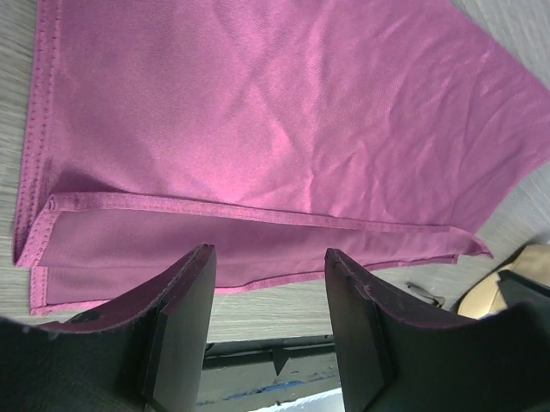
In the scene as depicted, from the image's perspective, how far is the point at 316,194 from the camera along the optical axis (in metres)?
0.249

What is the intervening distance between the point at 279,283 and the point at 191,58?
199 millimetres

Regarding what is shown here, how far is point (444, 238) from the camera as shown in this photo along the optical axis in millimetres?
404

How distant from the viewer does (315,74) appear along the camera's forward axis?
0.187 metres

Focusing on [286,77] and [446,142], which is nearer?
[286,77]

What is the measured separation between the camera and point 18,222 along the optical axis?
0.517ft

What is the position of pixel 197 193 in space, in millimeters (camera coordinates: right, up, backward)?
(-45, 7, -198)

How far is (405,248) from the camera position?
37.6 cm

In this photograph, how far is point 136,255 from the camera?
0.663ft

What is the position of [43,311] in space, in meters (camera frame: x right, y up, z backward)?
(-0.133, -0.061, -0.194)

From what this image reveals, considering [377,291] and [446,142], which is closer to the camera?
[377,291]

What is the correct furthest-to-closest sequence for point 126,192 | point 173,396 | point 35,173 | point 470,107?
point 470,107 > point 126,192 > point 35,173 > point 173,396

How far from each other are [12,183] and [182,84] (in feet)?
0.283

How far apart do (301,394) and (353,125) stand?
17.77 inches

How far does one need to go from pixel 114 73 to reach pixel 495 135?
331 mm

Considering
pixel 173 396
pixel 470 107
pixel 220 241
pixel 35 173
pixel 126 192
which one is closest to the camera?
pixel 173 396

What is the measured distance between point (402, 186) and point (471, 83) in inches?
3.72

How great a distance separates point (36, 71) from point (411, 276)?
44.0cm

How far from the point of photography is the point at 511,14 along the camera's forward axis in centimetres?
23.4

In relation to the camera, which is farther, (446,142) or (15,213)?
(446,142)

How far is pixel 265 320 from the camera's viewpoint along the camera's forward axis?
0.329 m

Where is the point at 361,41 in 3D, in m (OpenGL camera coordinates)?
(0.048, 0.091, -0.188)

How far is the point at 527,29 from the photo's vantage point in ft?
0.829
